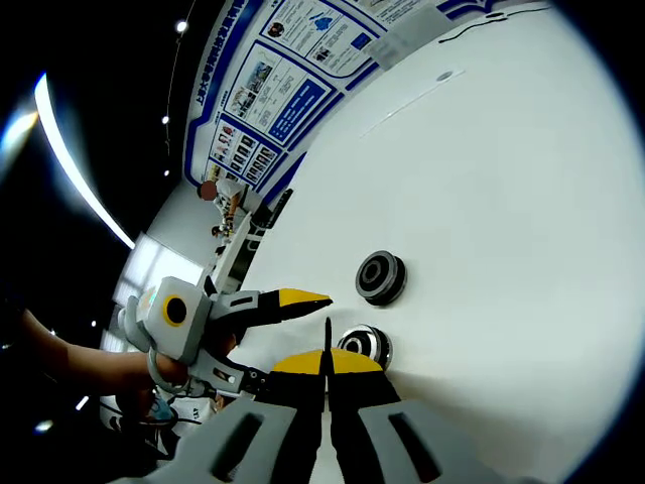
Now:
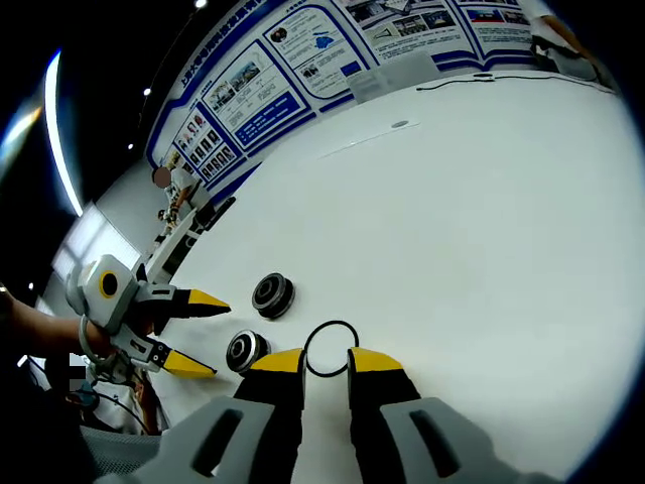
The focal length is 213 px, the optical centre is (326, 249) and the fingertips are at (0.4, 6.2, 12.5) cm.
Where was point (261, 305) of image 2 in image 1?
[371, 291]
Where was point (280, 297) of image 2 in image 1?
[394, 279]
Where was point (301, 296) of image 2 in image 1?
[416, 274]
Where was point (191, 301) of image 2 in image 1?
[283, 303]
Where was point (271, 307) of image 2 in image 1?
[385, 292]
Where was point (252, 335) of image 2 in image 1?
[369, 330]
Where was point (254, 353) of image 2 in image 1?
[376, 352]
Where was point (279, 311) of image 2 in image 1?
[393, 295]
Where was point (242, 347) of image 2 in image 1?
[358, 347]
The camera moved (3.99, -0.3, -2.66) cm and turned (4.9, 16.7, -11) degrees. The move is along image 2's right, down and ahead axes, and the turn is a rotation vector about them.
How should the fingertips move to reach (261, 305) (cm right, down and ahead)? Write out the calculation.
Same point in image 1: (371, 291)
Lens distortion: too large to triangulate
Depth by eye: about 18.2 cm
Right of the camera: about -5.9 cm
Down from the camera: about 5.1 cm
From the fingertips = (right, down, depth) - fingertips = (-5.9, 5.1, 18.2) - (0.4, 6.2, 12.5) = (-6.3, -1.1, 5.7) cm
Between the fingers? no
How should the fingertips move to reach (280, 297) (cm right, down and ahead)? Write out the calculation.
Same point in image 1: (394, 279)
Lens distortion: too large to triangulate
Depth by eye: about 18.1 cm
Right of the camera: about -4.0 cm
Down from the camera: about 4.3 cm
From the fingertips = (right, down, depth) - fingertips = (-4.0, 4.3, 18.1) - (0.4, 6.2, 12.5) = (-4.4, -1.9, 5.6) cm
Between the fingers? no
